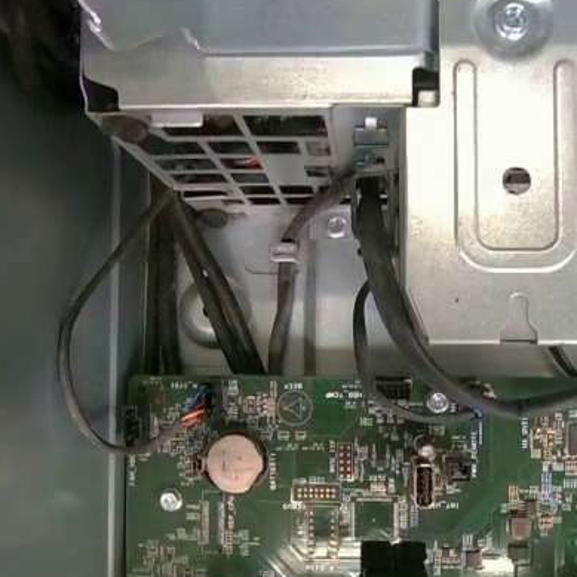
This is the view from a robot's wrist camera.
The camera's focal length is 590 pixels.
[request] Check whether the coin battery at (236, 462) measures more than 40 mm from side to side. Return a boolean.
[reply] false
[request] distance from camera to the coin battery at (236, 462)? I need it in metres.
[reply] ~0.203 m
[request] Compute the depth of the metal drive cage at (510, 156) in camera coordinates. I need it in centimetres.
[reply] ~12.8 cm
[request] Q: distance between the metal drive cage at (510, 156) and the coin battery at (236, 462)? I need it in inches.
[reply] ~5.3 in
